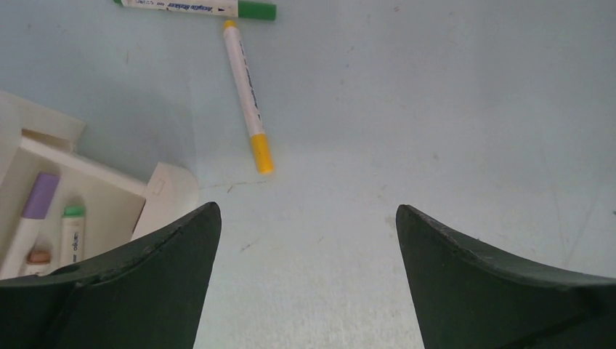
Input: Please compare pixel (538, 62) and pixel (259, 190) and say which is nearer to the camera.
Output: pixel (259, 190)
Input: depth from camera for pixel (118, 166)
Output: approx. 9.2 inches
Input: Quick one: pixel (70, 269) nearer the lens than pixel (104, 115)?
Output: yes
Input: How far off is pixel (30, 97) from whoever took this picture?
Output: approx. 8.9 inches
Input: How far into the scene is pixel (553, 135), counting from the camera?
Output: approx. 11.8 inches
